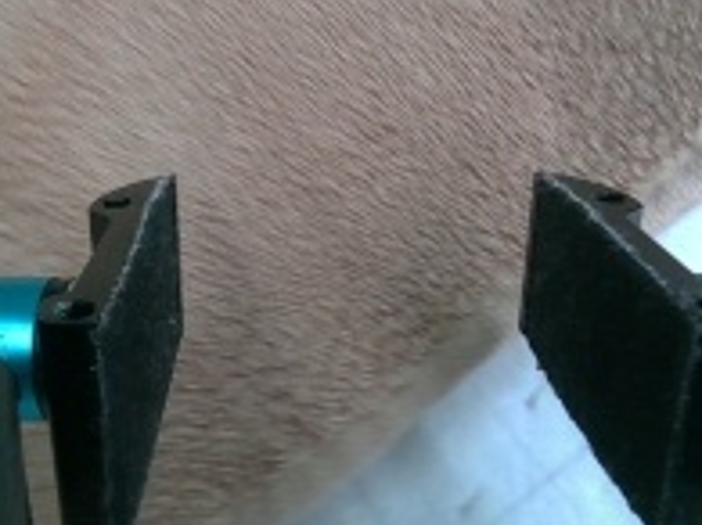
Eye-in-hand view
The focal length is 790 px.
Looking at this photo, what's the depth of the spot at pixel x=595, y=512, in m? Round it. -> Approx. 0.12 metres
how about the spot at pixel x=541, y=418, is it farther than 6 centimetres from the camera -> Yep
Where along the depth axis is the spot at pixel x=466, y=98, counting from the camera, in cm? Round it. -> Approx. 13 centimetres
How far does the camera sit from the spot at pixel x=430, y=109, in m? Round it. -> Approx. 0.13 metres
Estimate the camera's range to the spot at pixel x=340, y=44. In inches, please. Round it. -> Approx. 5 inches
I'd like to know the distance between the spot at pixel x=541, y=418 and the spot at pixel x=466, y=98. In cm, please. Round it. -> Approx. 5 centimetres
